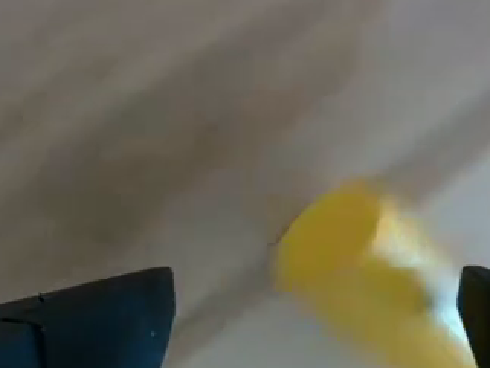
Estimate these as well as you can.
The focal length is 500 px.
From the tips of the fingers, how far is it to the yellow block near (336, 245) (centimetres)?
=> approximately 1.6 centimeters
